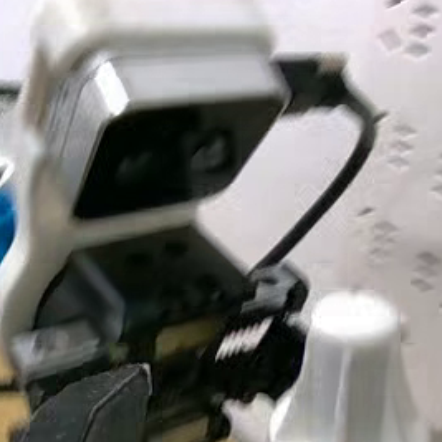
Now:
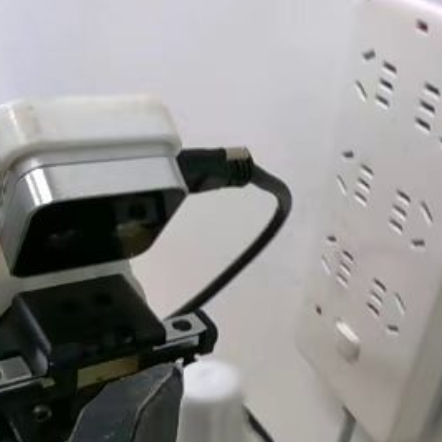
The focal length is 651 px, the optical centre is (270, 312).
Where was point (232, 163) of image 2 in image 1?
moved
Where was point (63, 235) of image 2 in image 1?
moved
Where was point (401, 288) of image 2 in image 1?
out of view
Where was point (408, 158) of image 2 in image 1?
out of view
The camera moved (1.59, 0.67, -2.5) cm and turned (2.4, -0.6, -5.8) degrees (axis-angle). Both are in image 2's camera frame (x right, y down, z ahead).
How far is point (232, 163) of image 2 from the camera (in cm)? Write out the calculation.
Same point in image 1: it moved, so can't triangulate
Estimated depth ~ 20.7 cm
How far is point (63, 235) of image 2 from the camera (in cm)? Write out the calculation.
Same point in image 1: it moved, so can't triangulate
Estimated depth ~ 16.4 cm
